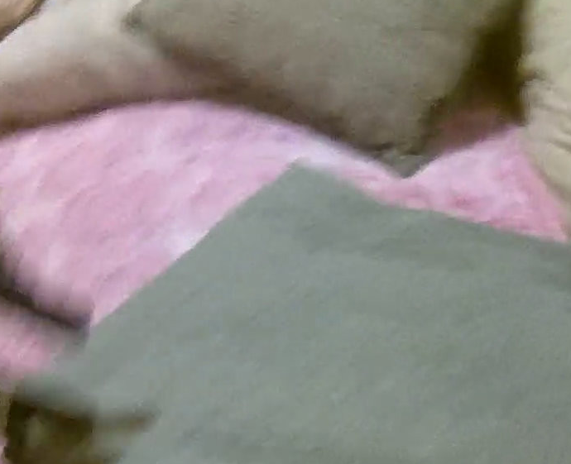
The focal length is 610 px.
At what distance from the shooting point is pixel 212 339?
0.294m

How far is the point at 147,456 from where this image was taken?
0.788 feet

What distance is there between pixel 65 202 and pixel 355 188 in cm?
30.5

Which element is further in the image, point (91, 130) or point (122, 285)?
point (91, 130)

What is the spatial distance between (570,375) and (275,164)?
1.237 feet

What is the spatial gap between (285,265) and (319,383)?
3.50 inches

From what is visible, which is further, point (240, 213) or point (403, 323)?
point (240, 213)

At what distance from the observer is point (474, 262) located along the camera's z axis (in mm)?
295

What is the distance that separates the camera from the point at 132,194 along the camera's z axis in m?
0.547

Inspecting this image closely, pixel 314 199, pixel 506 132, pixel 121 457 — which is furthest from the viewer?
pixel 506 132

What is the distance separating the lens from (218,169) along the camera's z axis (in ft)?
1.852

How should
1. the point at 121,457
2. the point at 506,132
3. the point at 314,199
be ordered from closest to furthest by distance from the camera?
the point at 121,457 < the point at 314,199 < the point at 506,132

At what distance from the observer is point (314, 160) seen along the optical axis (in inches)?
22.10

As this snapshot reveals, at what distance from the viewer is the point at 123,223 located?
51.3 centimetres

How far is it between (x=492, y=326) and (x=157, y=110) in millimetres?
521

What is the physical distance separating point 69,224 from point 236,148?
17.1cm

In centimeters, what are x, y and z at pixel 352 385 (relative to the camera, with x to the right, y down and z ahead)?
(2.7, 6.4, 25.0)

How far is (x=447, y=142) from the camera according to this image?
566 millimetres

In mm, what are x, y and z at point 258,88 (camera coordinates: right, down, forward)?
(-33, -154, 648)

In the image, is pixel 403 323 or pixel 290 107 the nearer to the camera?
pixel 403 323

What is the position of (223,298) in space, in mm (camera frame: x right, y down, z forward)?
(-32, 34, 319)

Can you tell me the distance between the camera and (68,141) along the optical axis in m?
0.656

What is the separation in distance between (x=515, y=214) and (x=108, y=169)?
14.83 inches
